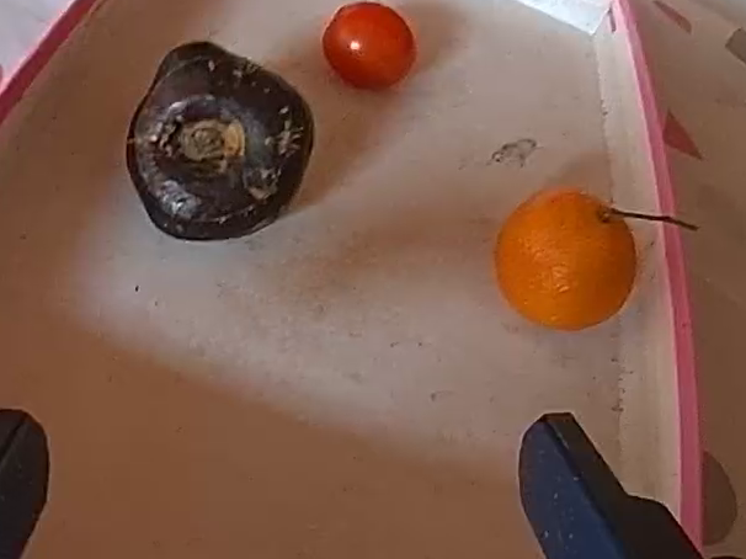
In a horizontally flipped copy of this photo, is the big dark fruit near (223, 139) to the right or left of the small red tomato near (366, 44)? Answer: Right
Turn the image a quarter turn counterclockwise. Which of the small red tomato near (366, 44) or the big dark fruit near (223, 139) would then be further right? Answer: The big dark fruit
If the image were wrongly displayed as its mirror image, which way would one look from the big dark fruit near (223, 139) to find the small red tomato near (366, 44), left or right? Answer: Left
Rotate this image 180 degrees: would the small red tomato near (366, 44) then appear higher than the big dark fruit near (223, 139)? Answer: No
